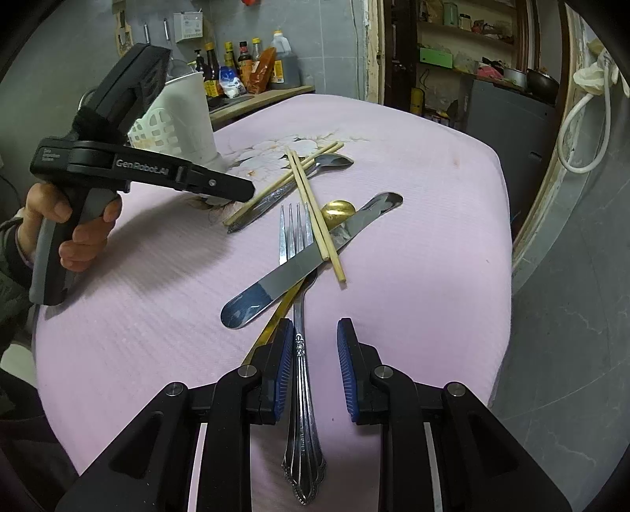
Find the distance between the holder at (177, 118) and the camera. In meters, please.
0.192 m

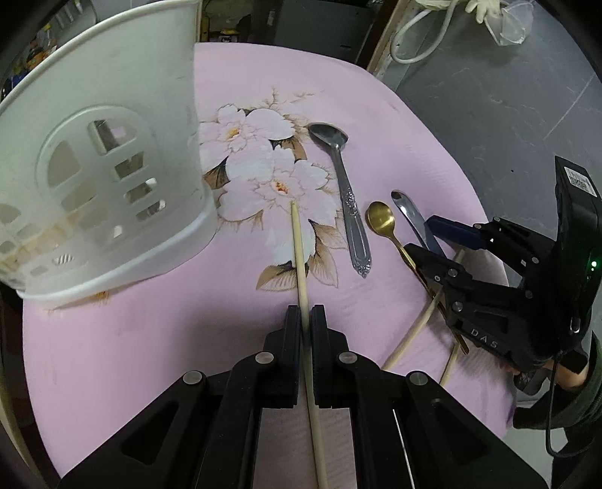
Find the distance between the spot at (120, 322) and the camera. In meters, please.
0.100 m

